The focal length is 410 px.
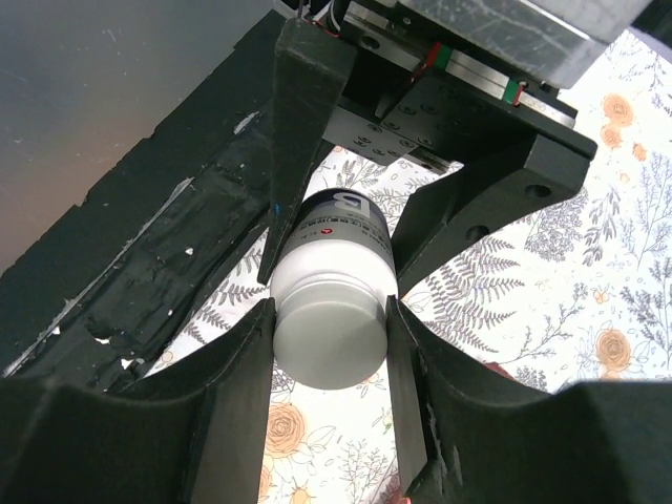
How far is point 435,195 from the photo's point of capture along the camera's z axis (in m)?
0.181

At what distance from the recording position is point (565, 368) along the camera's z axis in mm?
383

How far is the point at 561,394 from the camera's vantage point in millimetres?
40

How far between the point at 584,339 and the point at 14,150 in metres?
0.532

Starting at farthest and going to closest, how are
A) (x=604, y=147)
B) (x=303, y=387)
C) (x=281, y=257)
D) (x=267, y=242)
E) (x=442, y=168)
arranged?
(x=604, y=147), (x=303, y=387), (x=442, y=168), (x=267, y=242), (x=281, y=257)

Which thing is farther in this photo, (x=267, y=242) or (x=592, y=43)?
(x=267, y=242)

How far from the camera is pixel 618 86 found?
485mm

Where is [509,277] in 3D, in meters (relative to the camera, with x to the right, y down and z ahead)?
(0.166, 0.020, 0.394)

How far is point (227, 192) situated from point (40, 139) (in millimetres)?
158

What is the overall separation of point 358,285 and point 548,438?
0.102 meters

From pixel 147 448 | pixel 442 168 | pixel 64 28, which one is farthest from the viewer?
pixel 64 28

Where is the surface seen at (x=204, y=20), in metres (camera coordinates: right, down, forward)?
(-0.128, -0.229, 0.396)

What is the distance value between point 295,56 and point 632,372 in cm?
44.6

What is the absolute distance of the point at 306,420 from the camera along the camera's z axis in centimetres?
32.6

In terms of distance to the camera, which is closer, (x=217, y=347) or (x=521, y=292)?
(x=217, y=347)

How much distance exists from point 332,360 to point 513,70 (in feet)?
0.351

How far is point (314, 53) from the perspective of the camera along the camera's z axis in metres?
0.110

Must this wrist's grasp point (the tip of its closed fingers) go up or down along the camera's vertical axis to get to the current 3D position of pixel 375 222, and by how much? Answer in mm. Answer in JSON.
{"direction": "up", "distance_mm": 34}

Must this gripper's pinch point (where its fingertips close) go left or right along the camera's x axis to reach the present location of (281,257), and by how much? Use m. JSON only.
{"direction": "left", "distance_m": 0.020}

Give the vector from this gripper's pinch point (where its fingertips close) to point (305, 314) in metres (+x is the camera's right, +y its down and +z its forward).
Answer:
(-0.009, -0.001, -0.017)

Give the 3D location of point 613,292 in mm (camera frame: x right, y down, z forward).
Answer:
(281, 36, 414)

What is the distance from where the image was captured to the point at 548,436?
0.042 m

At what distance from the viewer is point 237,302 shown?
33.7 centimetres

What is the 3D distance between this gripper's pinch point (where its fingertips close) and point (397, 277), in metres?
0.044

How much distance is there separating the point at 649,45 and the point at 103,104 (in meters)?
0.630

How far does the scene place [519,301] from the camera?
0.390 m

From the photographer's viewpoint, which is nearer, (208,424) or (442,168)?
(208,424)
